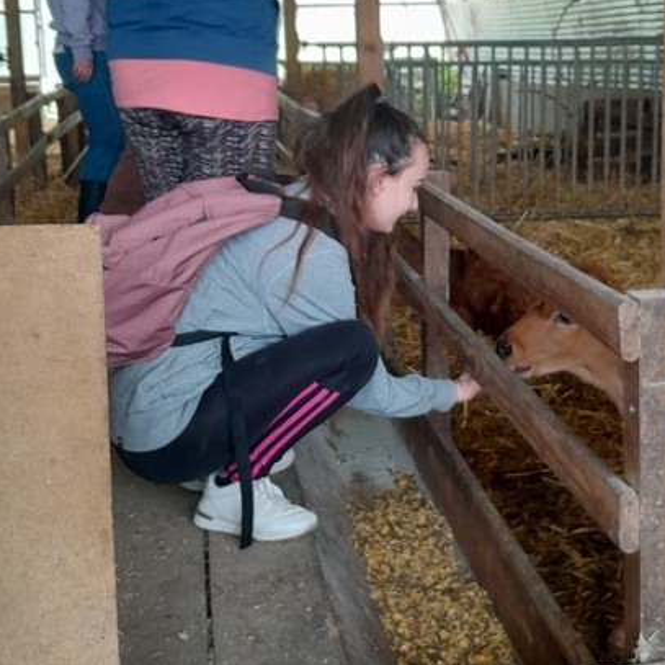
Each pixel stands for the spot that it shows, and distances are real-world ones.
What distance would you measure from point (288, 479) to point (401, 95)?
6698mm

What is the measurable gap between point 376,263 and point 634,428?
0.96m

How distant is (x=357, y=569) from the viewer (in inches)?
122

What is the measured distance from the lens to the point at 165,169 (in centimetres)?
342

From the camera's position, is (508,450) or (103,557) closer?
(103,557)

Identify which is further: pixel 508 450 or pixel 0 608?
pixel 508 450

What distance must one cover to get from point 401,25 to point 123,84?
22.7m

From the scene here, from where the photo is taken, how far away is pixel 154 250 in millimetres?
2587

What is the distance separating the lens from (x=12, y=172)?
268 inches

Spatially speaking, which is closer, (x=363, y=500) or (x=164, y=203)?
(x=164, y=203)

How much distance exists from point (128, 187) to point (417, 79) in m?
9.80

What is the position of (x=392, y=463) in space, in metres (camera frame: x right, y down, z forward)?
(0.20, 0.43, 3.90)

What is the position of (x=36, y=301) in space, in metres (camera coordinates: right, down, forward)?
(-0.45, -0.05, 1.83)

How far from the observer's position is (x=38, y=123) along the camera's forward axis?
9.64 m

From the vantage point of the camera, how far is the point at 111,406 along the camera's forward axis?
9.15 feet

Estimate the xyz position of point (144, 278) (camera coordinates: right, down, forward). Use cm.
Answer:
(-40, -12, 258)

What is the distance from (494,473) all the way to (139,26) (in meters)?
2.07

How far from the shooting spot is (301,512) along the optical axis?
9.73 feet

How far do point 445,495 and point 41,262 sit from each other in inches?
76.9

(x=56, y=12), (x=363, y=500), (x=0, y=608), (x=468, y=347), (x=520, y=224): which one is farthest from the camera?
(x=520, y=224)

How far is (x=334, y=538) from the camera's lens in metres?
3.11

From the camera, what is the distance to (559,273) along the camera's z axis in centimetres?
230

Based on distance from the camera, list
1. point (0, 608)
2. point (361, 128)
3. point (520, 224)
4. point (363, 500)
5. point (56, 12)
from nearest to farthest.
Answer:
point (0, 608) < point (361, 128) < point (363, 500) < point (56, 12) < point (520, 224)
